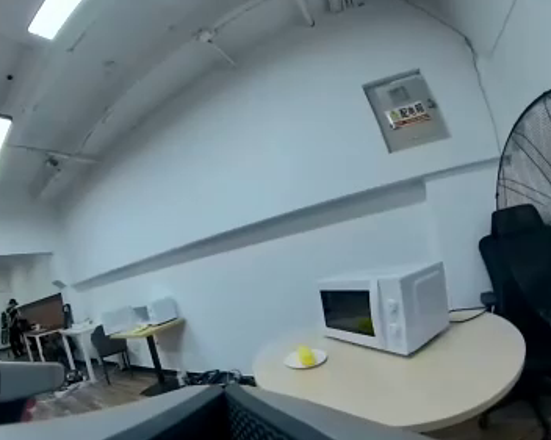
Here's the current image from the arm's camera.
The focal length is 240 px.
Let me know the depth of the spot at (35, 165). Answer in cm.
251.1 centimetres

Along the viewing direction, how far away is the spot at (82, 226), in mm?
2839 millimetres

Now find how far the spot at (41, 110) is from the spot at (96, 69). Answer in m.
0.826 metres

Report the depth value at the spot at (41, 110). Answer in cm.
179.3 centimetres

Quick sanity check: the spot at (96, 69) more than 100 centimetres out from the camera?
Yes

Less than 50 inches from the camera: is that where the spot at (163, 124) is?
No

